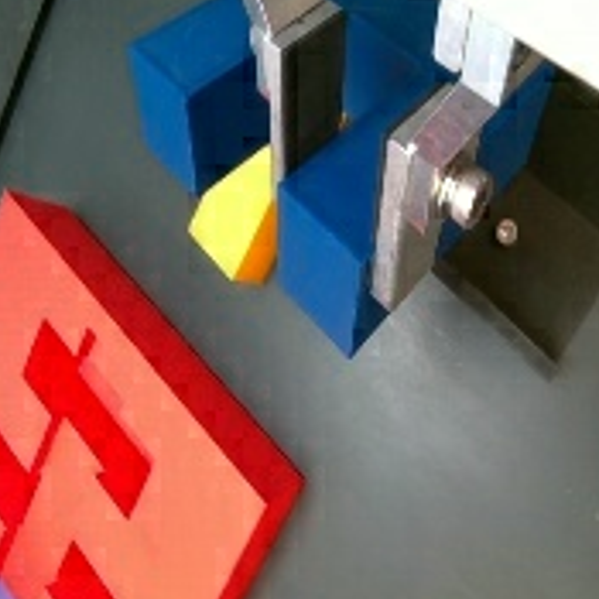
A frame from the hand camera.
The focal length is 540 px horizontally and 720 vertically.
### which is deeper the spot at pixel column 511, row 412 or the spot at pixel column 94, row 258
the spot at pixel column 94, row 258

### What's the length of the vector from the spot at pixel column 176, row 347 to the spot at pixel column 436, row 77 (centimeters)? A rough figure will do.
around 21cm

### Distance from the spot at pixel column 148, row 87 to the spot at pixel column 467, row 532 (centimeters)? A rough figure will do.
around 23cm

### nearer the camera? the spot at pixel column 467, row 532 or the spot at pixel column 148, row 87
the spot at pixel column 148, row 87

